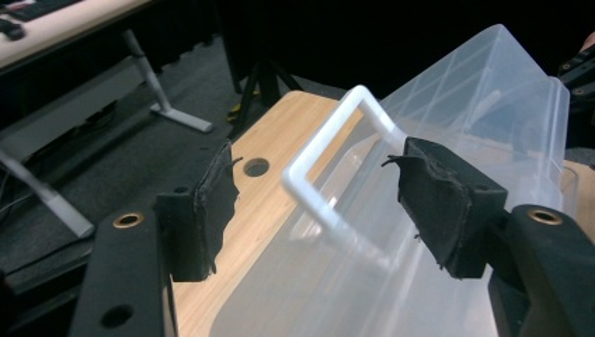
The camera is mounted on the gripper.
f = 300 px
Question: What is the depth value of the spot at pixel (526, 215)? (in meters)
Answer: 0.067 m

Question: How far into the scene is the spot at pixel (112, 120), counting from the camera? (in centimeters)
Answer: 186.0 cm

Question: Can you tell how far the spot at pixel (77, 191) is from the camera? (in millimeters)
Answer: 1480 mm

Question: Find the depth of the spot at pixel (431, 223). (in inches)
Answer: 3.5 in

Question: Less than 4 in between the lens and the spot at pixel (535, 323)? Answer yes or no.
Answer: yes

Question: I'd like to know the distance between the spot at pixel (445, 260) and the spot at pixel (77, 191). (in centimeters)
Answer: 178.9 cm

